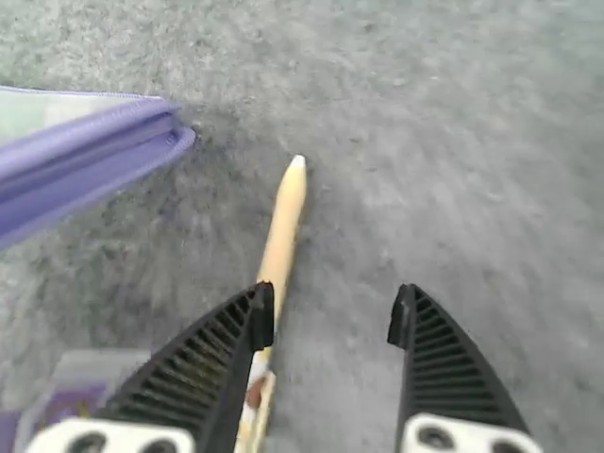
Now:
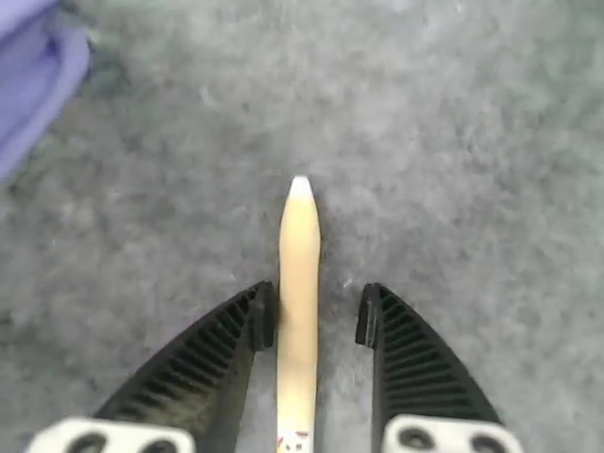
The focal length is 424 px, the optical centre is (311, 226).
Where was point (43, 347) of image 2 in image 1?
[172, 320]
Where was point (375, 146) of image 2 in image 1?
[393, 164]
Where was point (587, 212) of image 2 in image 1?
[551, 192]
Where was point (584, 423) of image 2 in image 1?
[591, 353]
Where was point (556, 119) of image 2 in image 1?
[514, 135]
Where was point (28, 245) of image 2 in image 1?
[167, 249]
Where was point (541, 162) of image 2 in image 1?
[510, 163]
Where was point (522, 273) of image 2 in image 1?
[512, 238]
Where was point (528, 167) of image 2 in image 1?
[501, 167]
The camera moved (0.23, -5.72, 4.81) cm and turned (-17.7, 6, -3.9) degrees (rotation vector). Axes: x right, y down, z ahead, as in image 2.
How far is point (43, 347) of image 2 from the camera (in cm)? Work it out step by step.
In image 1: (172, 320)
Lens distortion: small
With the camera's turn undone = (172, 320) rotated by (17.7, -6, 3.9) degrees = (122, 177)
Parallax in y = 177 - 347 = -170 px
Pixels from centre = 177 - 226 = -49 px
Depth = (focal length × move down - pixels from centre × move ahead) / parallax = (424 × (-5.72) - (-49) × 4.81) / (-170) = (-2425.28 - (-235.69)) / (-170) = -2189.59 / (-170) = 12.9 cm
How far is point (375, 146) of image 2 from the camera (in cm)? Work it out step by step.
In image 1: (393, 164)
Lens distortion: small
With the camera's turn undone = (393, 164) rotated by (17.7, -6, 3.9) degrees = (362, 26)
Parallax in y = 26 - 146 = -120 px
Pixels from centre = 26 - 226 = -200 px
Depth = (focal length × move down - pixels from centre × move ahead) / parallax = (424 × (-5.72) - (-200) × 4.81) / (-120) = (-2425.28 - (-962)) / (-120) = -1463.28 / (-120) = 12.2 cm
